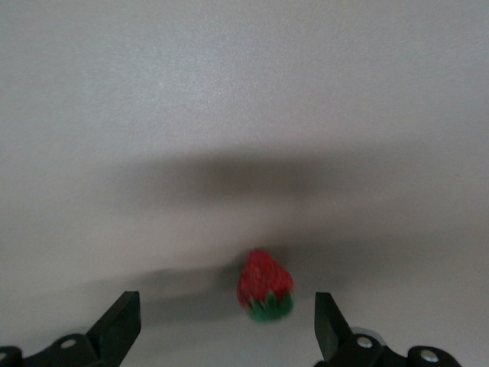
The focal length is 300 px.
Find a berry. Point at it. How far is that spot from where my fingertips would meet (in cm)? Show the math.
Where the fingertips would meet: pixel (228, 298), depth ≈ 16.4 cm
Berry: pixel (264, 286), depth ≈ 16.1 cm
Forward = object depth − fingertip depth = 16.1 − 16.4 = -0.3 cm
Right of the fingertips ≈ 2.0 cm
Down from the fingertips ≈ -0.8 cm
Total distance = √(forward² + right² + down²) = √((-0.3)² + 2.0² + (-0.8)²) = 2.2 cm
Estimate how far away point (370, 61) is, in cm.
16.2
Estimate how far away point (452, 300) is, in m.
0.195
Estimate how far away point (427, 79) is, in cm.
16.6
